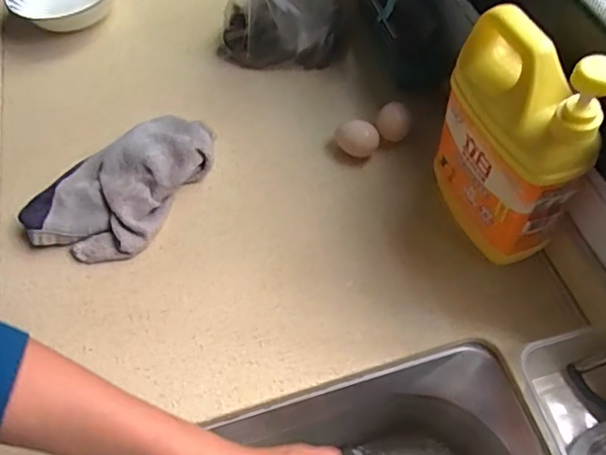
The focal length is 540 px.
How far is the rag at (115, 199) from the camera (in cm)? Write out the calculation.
Endpoints: (35, 248), (211, 131)
Physical span ≈ 25.1 cm
Span in pixels = √((211 - 35)² + (248 - 131)²) = 211 px
Depth = focal length · physical span / span in pixels = 540 · 25.1 / 211 = 64.2 cm
